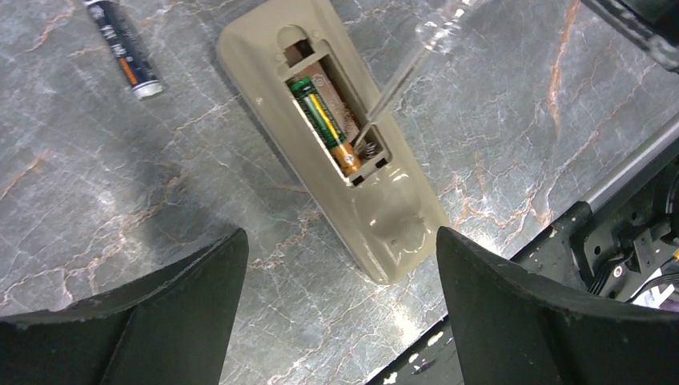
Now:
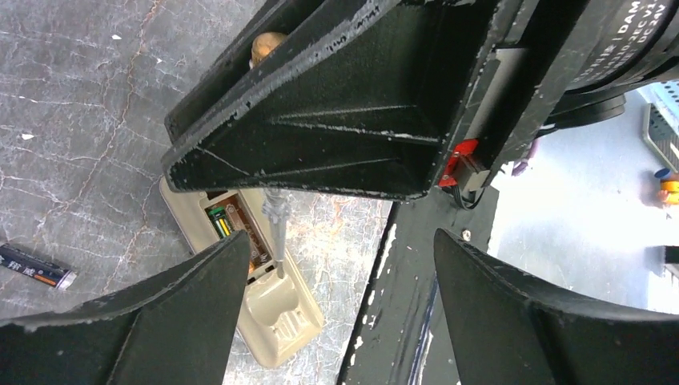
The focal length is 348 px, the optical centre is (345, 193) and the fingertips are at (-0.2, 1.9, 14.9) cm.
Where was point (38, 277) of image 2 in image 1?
[122, 64]
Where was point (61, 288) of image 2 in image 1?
[137, 93]
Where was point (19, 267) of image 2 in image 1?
[112, 37]
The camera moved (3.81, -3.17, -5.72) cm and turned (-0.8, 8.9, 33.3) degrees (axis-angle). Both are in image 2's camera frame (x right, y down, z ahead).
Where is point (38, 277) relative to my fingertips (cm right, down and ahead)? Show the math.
Same point in image 1: (122, 64)
Lens distortion: small
Without the rotation = (122, 64) rotated by (0.8, -8.9, -33.3) degrees = (-5, 222)
Shift in y = 222 - 277 = -55 px
Pixels from centre = 222 - 193 = 29 px
Depth = (focal length × move down - pixels from centre × move ahead) / shift = (348 × (-3.17) - 29 × (-5.72)) / (-55) = (-1103.16 - (-165.88)) / (-55) = -937.28 / (-55) = 17.0 cm
Right of the camera ≈ -15.2 cm
Down from the camera ≈ 4.2 cm
From the fingertips = (right, down, depth) - fingertips = (-15.2, 4.2, 17.0) - (-0.2, 1.9, 14.9) = (-15.0, 2.3, 2.1) cm
Would closing now pinch that exact spot? no
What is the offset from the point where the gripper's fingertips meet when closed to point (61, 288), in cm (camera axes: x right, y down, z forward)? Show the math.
Same point in image 1: (137, 93)
Lens distortion: small
Without the rotation = (137, 93) rotated by (0.8, -8.9, -33.3) degrees = (31, 239)
Shift in y = 239 - 288 = -49 px
Pixels from centre = 239 - 193 = 46 px
Depth = (focal length × move down - pixels from centre × move ahead) / shift = (348 × (-3.17) - 46 × (-5.72)) / (-49) = (-1103.16 - (-263.12)) / (-49) = -840.04 / (-49) = 17.1 cm
Right of the camera ≈ -14.2 cm
Down from the camera ≈ 4.7 cm
From the fingertips = (right, down, depth) - fingertips = (-14.2, 4.7, 17.1) - (-0.2, 1.9, 14.9) = (-14.0, 2.8, 2.2) cm
Would closing now pinch that exact spot? no
